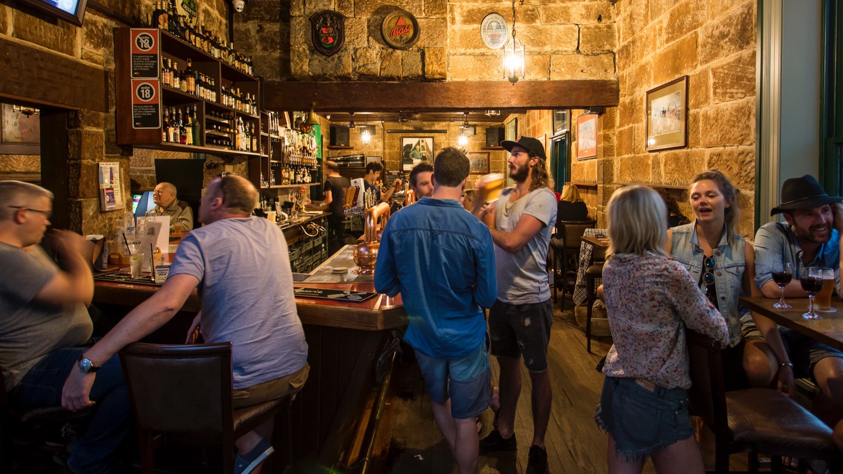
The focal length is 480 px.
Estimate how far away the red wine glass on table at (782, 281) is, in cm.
206.6
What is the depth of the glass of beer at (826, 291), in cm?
202.3
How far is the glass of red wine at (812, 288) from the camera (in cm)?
194.8
